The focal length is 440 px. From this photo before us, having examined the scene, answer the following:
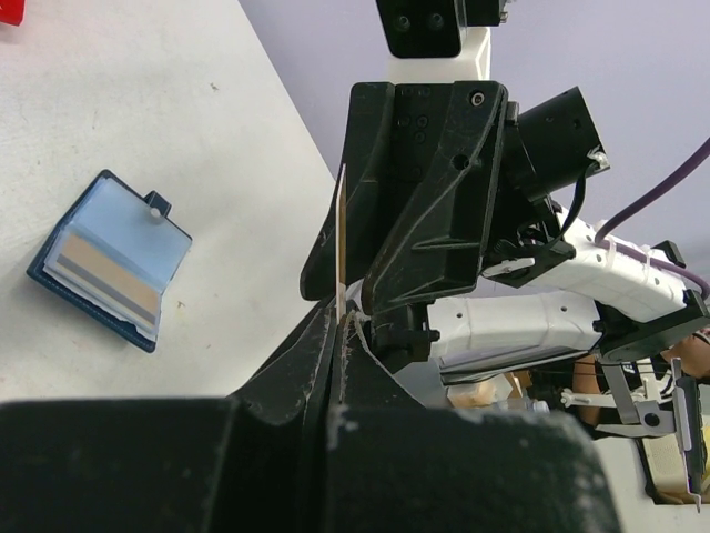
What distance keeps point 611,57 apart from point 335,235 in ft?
2.02

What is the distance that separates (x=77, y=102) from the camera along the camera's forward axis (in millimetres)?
398

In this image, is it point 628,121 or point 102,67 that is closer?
point 102,67

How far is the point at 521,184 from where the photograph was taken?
0.28 meters

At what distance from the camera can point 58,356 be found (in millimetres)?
319

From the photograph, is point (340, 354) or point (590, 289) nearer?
point (340, 354)

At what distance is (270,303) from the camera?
53.0 centimetres

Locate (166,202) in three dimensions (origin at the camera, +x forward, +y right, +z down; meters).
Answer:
(0.426, -0.182, -0.067)

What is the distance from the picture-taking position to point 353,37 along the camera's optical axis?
27.28 inches

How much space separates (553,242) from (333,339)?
10.88 inches

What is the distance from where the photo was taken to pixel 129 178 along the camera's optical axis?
419 millimetres

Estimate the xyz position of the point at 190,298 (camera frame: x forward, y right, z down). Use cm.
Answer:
(43.4, -16.2, 2.7)

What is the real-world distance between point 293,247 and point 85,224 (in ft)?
0.93

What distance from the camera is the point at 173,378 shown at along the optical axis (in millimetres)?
391

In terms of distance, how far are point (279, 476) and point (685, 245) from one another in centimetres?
87.0

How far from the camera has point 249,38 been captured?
685mm

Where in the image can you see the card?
(341, 239)

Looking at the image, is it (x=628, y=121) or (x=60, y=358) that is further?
(x=628, y=121)
